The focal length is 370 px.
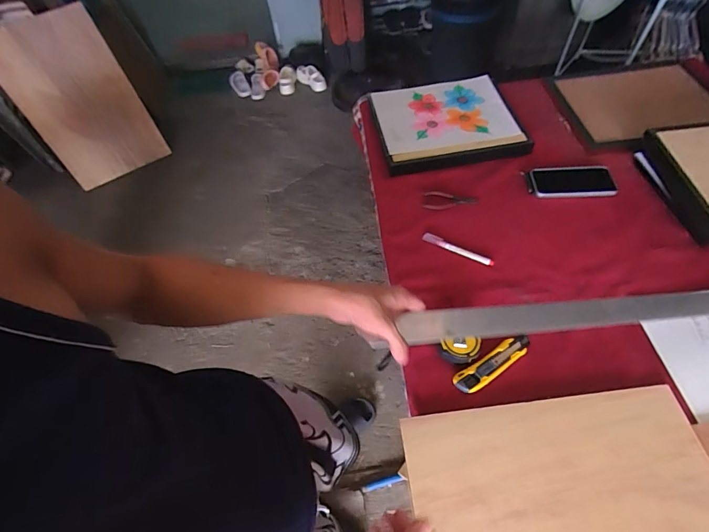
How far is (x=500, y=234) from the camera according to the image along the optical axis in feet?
2.41

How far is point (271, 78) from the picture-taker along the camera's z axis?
2.43 m

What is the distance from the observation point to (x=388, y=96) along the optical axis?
0.95 meters

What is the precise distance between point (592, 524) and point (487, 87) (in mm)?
913

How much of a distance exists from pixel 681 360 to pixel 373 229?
127.2 centimetres

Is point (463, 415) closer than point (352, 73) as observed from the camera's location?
Yes

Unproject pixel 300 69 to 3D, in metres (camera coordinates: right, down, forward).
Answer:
(-0.359, -1.313, 2.487)

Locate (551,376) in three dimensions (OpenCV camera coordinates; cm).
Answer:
(30.2, 16.9, 57.2)

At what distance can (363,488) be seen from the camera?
1172 millimetres

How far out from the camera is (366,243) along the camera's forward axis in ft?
5.70

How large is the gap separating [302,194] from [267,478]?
1.68 meters

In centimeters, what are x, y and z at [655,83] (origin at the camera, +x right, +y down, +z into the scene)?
(67.7, -41.0, 83.7)

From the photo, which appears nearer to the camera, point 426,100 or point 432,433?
point 432,433

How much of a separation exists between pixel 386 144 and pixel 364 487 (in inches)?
40.44

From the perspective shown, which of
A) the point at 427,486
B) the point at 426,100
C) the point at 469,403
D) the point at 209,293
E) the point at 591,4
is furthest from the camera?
the point at 591,4

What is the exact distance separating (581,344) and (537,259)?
0.567 ft

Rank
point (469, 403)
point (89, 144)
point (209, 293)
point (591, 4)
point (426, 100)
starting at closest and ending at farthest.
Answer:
point (209, 293)
point (469, 403)
point (426, 100)
point (591, 4)
point (89, 144)

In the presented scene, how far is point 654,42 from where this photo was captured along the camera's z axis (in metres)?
1.63

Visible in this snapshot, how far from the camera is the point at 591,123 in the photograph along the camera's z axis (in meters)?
0.91

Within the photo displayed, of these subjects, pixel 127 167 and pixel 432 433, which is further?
pixel 127 167

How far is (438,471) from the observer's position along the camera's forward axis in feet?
1.70

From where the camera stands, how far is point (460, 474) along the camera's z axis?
513mm

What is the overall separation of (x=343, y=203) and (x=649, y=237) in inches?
53.19
